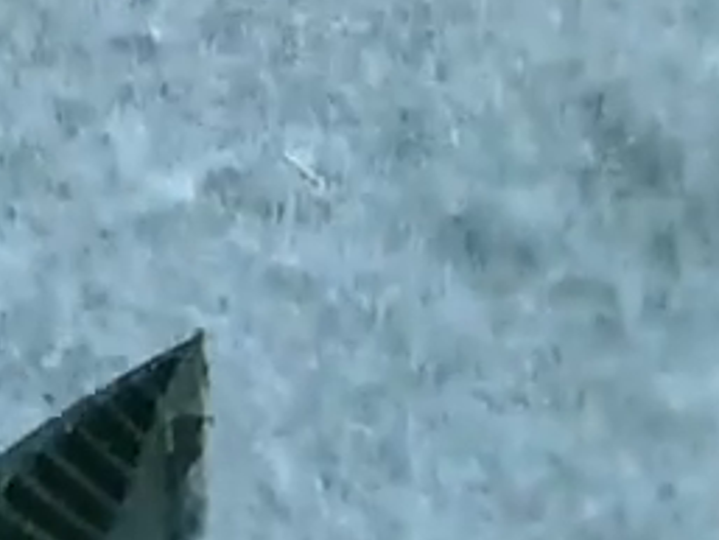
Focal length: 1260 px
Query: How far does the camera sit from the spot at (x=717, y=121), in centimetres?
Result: It's 14.9 cm away.
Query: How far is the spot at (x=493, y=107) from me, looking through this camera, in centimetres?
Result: That's 15.0 cm.
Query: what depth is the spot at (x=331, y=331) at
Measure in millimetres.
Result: I'd say 147 mm.
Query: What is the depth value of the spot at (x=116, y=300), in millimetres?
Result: I'd estimate 148 mm.
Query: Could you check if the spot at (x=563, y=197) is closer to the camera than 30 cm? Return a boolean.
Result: True
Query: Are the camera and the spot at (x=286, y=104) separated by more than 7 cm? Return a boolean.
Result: True
